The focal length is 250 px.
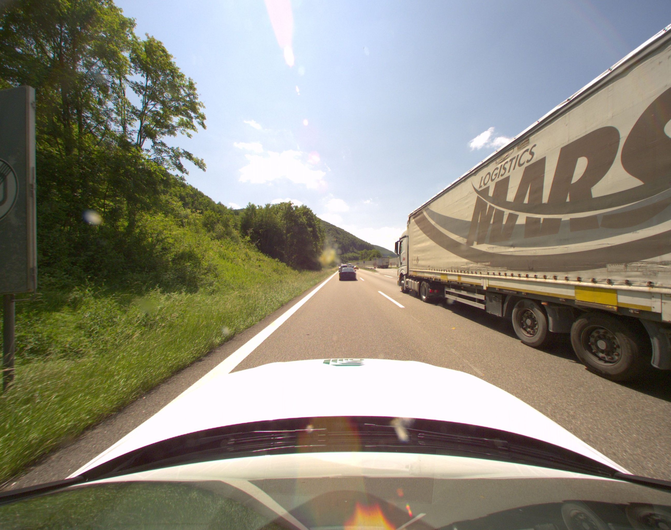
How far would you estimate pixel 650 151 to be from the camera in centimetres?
279

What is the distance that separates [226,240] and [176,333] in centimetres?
3363

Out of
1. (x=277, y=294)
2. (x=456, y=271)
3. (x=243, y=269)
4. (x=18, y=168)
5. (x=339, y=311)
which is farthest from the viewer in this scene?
(x=243, y=269)

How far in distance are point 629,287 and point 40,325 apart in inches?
382

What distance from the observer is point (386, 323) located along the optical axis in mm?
6714

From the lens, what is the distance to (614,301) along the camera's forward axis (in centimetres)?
315

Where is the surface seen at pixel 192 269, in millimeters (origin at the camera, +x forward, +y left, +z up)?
(11352, 6680, -252)

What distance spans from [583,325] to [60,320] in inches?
347

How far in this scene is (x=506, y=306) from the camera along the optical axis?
530 centimetres

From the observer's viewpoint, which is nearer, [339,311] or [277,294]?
[339,311]

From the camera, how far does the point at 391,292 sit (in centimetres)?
1436

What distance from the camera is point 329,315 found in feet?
25.6

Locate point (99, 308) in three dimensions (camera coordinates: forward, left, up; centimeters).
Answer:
(578, 556, -103)

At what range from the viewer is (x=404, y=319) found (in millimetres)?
7051

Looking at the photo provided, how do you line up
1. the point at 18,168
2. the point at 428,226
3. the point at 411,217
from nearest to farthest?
1. the point at 18,168
2. the point at 428,226
3. the point at 411,217

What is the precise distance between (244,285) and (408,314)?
391 inches

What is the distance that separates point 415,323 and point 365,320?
1346 mm

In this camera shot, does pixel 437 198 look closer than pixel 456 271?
No

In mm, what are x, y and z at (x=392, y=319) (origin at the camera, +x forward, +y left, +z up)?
(7127, -1483, -1563)

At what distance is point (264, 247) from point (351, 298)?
139 feet

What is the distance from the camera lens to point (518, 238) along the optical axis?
15.9 ft

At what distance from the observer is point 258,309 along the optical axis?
25.1 ft
